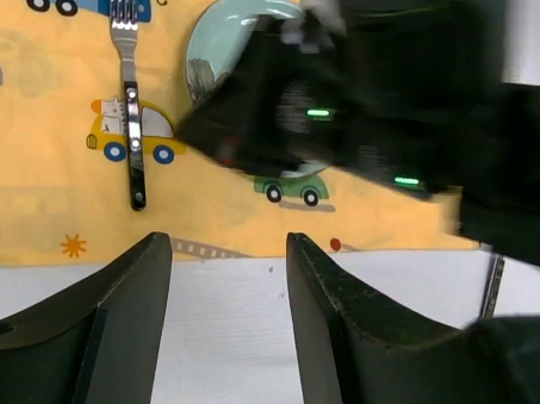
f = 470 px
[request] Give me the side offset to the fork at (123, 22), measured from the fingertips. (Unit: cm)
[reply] left 10.5
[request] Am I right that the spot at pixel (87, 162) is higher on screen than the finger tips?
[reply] yes
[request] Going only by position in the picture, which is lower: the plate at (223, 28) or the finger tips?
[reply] the finger tips
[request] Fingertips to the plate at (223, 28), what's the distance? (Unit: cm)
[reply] 36.7
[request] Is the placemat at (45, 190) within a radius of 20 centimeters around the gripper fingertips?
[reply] no
